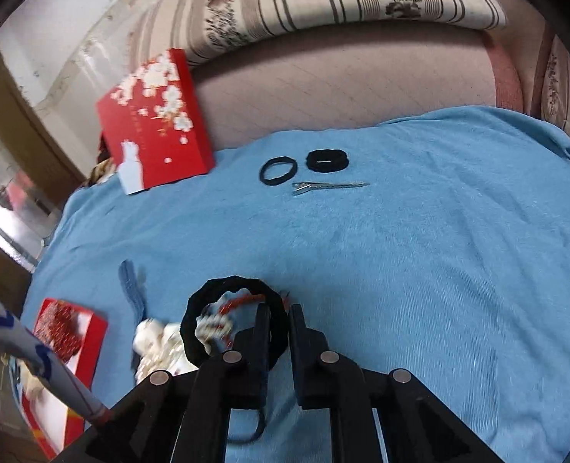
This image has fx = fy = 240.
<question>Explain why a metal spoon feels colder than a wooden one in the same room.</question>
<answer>Metal conducts heat away from your hand faster than wood does.</answer>
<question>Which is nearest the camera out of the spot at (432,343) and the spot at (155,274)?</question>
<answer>the spot at (432,343)</answer>
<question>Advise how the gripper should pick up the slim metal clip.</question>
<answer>Pinch it gently across its narrow middle</answer>
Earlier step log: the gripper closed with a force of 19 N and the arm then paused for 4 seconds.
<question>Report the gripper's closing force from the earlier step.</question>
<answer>19 N</answer>
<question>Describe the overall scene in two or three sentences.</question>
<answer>A dark gripper reaches over a surface covered with a blue cloth, with a black hair band around its tips and a cluster of hair accessories beneath. Two more black bands and a slim metal clip lie farther back, and a red box with pale flowers stands near patterned cushions. Another red-edged container sits at the left edge.</answer>
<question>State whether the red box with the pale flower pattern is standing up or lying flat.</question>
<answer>Standing up, tilted</answer>
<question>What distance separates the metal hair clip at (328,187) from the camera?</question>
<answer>about 25.3 cm</answer>
